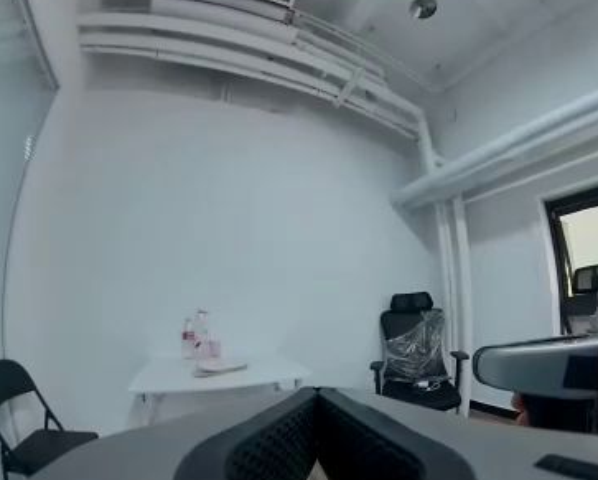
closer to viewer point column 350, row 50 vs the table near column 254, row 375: table near column 254, row 375
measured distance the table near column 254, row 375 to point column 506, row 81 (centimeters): 283.0
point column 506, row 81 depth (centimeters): 154.9
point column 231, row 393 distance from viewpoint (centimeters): 138.0
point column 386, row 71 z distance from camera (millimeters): 2112
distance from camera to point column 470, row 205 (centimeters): 203.2
